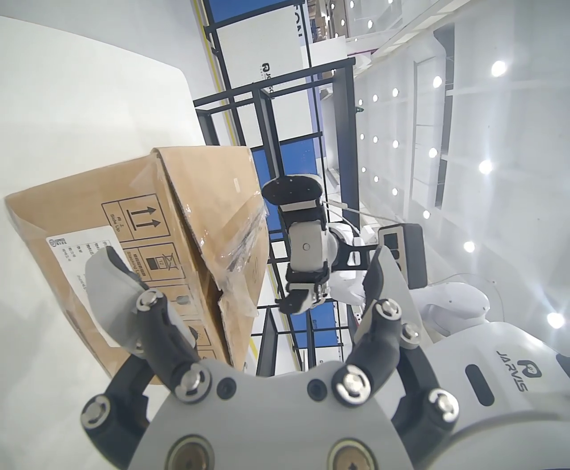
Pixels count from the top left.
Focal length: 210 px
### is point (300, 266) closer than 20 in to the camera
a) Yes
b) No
a)

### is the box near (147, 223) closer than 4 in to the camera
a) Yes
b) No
b)

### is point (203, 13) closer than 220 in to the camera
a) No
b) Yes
b)

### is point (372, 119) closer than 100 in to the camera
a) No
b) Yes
a)

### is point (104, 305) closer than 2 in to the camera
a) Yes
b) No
b)

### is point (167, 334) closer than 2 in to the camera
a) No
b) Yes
a)

